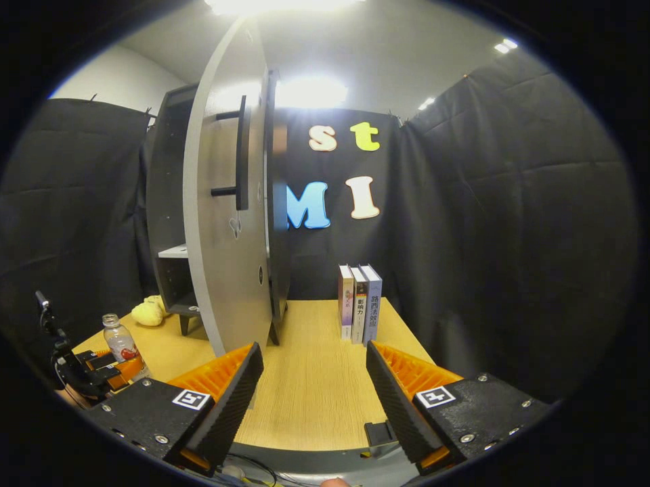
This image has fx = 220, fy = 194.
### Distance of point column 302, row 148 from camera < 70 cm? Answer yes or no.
no

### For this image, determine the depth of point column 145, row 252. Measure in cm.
around 79.5 cm

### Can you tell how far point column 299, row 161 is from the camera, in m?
around 1.094 m

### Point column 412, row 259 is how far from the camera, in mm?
around 1035 mm

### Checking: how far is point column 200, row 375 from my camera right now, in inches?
around 3.0 in

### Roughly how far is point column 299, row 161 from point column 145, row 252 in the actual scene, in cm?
around 97.8 cm

